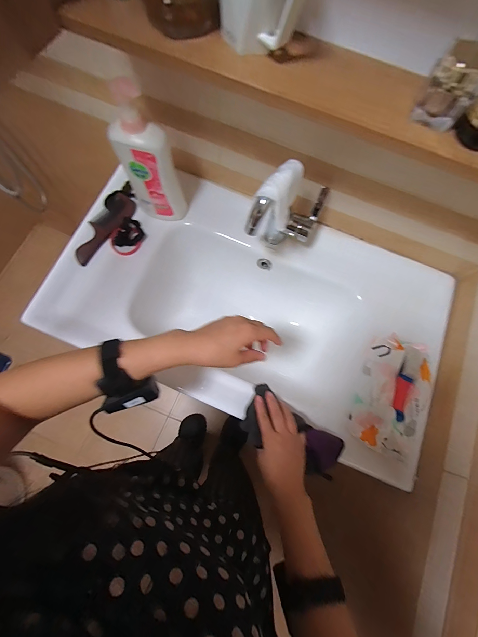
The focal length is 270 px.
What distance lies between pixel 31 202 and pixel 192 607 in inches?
48.14

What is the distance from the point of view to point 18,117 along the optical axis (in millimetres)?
845

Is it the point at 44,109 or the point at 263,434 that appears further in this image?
the point at 44,109

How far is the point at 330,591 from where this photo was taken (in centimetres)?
33.1

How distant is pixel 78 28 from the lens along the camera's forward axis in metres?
0.33

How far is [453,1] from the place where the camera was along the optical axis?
303mm

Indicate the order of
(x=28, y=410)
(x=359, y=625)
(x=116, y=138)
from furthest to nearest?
1. (x=359, y=625)
2. (x=116, y=138)
3. (x=28, y=410)

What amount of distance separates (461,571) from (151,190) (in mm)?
786

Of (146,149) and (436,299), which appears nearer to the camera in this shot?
(146,149)

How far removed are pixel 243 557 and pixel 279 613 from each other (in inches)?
2.76

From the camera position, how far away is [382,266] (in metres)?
0.64

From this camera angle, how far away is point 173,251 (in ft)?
2.05

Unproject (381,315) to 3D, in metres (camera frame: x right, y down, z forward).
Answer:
(0.354, -0.007, 0.674)

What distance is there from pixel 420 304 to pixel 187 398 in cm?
101.8

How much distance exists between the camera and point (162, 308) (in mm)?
651

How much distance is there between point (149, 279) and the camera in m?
0.61

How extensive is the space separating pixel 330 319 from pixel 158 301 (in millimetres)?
438

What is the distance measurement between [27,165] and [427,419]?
145.9 centimetres

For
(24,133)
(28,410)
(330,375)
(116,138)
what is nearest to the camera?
(28,410)

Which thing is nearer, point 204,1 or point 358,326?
point 204,1

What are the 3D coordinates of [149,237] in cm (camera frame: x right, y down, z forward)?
(-20.5, -18.6, 62.5)

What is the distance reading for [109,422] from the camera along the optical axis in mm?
1153

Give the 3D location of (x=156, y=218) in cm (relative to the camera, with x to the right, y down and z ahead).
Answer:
(-18.5, -22.5, 60.8)
